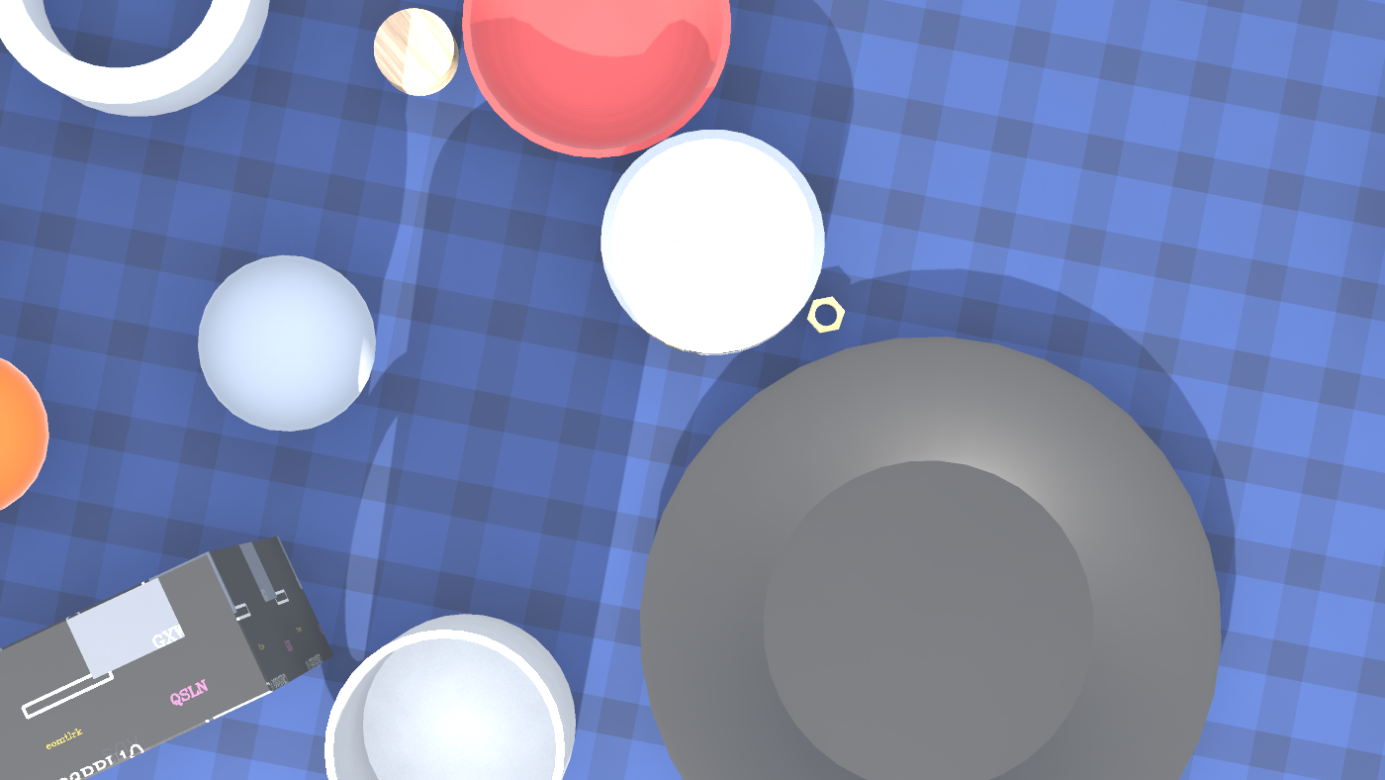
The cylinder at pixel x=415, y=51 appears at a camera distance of 1.26 metres.
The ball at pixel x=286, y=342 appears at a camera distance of 1.22 metres.
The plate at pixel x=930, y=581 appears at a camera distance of 1.28 metres.
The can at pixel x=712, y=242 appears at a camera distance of 1.25 metres.
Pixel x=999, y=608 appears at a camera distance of 1.28 metres.
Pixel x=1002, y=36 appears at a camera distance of 1.29 metres.
